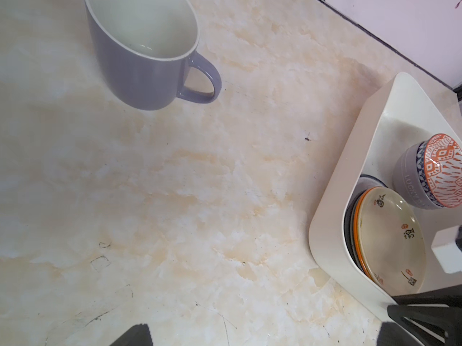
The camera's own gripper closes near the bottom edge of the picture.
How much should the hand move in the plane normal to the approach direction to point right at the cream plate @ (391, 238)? 20.8 centimetres to the right, then 12.6 centimetres down
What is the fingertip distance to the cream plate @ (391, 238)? 34.9 centimetres
